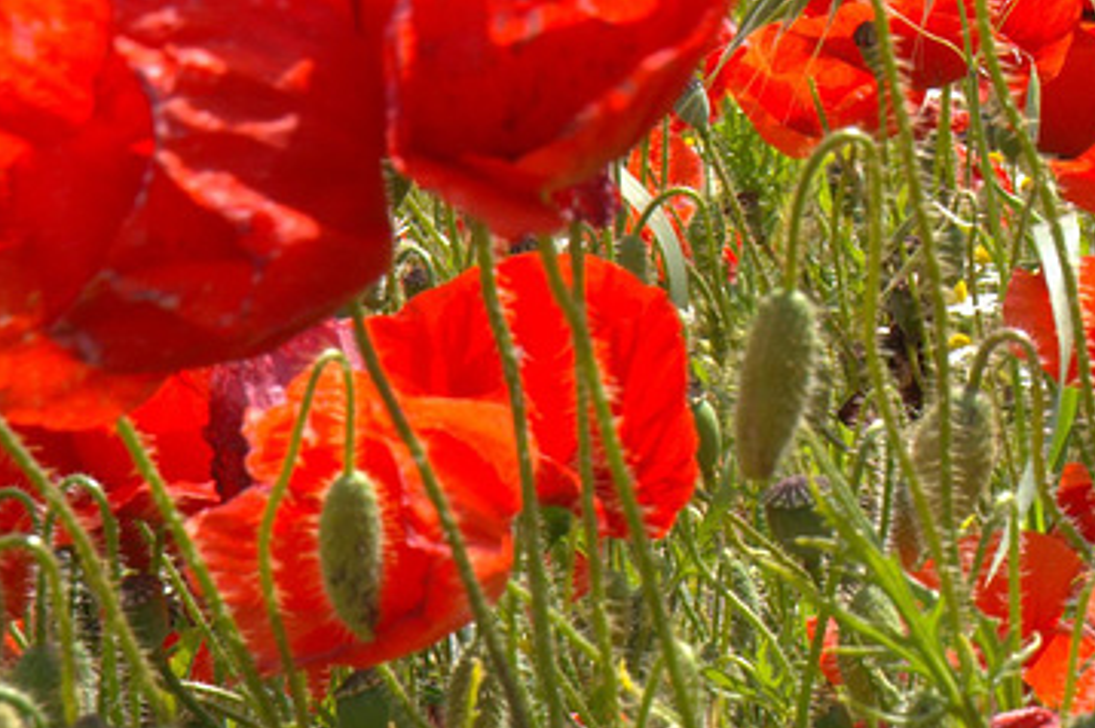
the poppy seed pod at <775, 380> grasp width (cm): 0.9
the poppy seed pod at <775, 380> max extent (cm): 2.2
estimated depth of the poppy flower in shade at <148, 151> (cm): 37.0
the poppy seed pod at <775, 380>–the poppy flower in shade at <148, 151> distance (cm): 7.9
